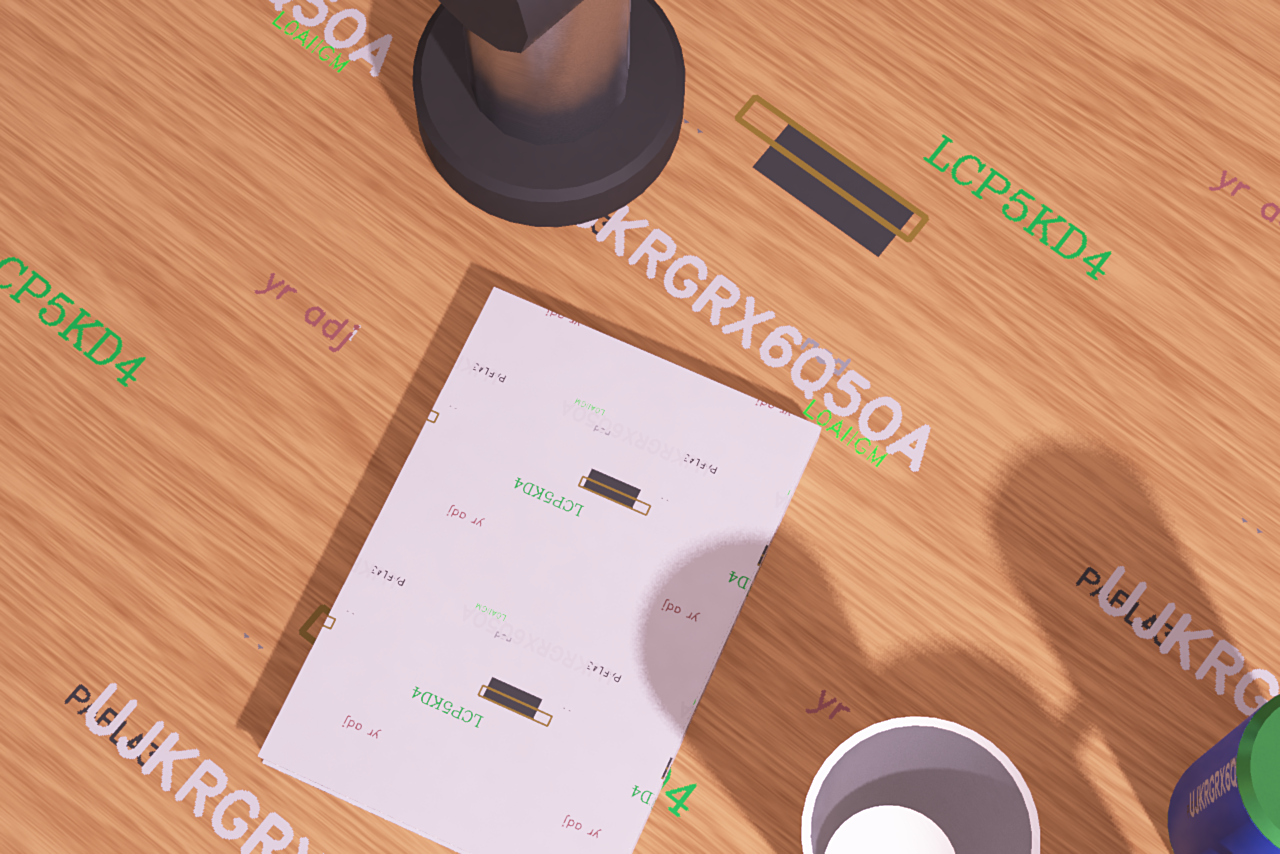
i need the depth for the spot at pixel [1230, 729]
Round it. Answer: 1.02 meters.
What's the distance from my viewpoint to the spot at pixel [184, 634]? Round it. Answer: 1.02 meters.
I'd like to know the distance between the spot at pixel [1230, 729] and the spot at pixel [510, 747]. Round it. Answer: 0.29 meters.
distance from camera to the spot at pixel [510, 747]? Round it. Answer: 1.00 meters.
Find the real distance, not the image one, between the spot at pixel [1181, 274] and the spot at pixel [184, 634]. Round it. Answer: 0.45 meters.
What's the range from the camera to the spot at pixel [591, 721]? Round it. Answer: 1.00 meters.
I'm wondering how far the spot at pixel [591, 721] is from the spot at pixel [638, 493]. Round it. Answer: 0.10 meters.
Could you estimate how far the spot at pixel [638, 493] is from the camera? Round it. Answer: 1.03 meters.
